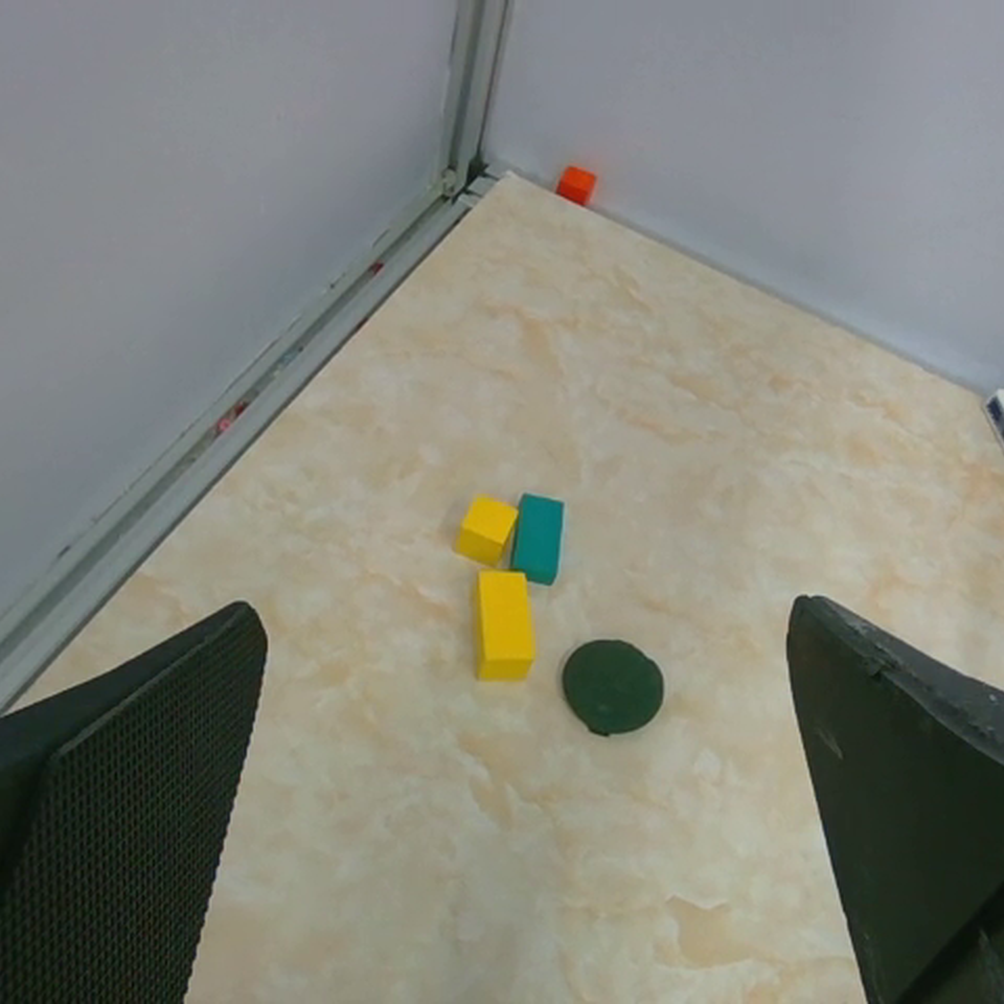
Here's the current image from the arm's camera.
Teleop here, how wide is the dark green round disc so I can set the jaws, in millimetres? Answer in JSON.
Answer:
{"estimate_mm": 52}
Let me know the depth of the teal block. (in millimetres) Answer in JSON.
Answer:
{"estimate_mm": 512}
What distance is there between the dark green round disc near x=611, y=680 and the teal block near x=538, y=511, in millimetres? Answer in JSON.
Answer:
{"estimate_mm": 105}
